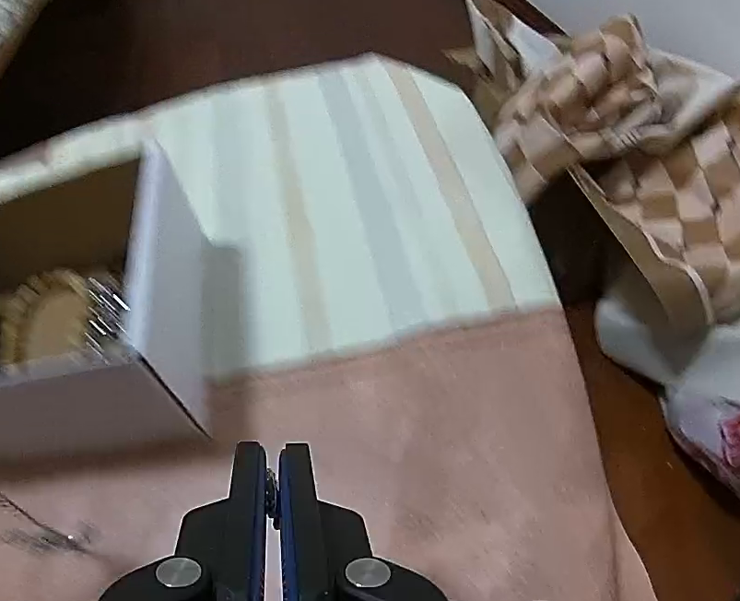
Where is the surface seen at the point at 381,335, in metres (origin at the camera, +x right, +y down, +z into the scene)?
(0.005, 0.015, 0.254)

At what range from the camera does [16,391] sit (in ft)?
0.595

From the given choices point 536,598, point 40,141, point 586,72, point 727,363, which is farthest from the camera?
point 40,141

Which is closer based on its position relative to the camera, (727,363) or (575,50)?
(727,363)

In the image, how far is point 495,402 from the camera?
0.229 metres

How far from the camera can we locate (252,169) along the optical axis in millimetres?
333

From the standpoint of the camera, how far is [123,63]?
1.434m

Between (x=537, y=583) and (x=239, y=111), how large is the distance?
0.334 m

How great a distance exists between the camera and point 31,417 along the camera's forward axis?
198 mm

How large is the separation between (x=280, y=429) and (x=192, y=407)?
0.124 ft

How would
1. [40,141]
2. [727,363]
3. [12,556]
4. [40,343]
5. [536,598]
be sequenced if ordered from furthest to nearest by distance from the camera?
1. [40,141]
2. [727,363]
3. [40,343]
4. [12,556]
5. [536,598]

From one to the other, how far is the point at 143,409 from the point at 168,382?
0.064 ft

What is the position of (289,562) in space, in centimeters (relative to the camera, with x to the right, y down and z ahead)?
(-1.2, 4.2, 8.4)

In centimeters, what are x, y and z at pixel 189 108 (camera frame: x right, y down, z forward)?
(-12.8, -14.2, 38.4)

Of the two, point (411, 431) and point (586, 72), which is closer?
point (411, 431)

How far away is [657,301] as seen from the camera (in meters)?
0.603

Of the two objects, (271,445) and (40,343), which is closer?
(271,445)

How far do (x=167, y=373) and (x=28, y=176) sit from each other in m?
0.276

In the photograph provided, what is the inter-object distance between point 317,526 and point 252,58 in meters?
1.418

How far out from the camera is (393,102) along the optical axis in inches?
13.45

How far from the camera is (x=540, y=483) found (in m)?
0.206

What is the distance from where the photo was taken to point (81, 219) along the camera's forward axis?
0.270m

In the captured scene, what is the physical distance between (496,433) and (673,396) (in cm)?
49.7
